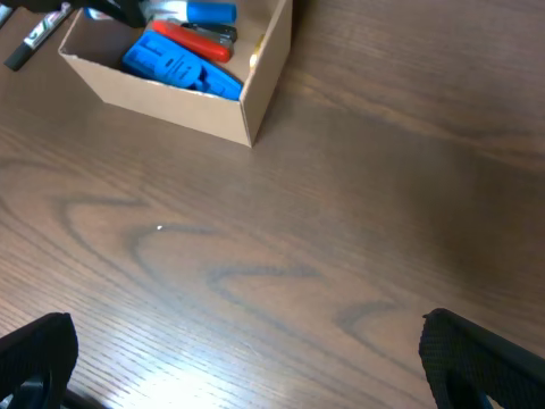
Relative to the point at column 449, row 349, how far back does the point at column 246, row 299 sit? Approximately 287 millimetres
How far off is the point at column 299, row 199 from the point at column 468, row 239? Approximately 172 millimetres
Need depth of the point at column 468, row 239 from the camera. Approximately 382 millimetres
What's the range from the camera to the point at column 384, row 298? Approximately 370 millimetres
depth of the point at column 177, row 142 Approximately 416 millimetres
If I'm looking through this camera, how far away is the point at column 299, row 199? Approximately 396 millimetres
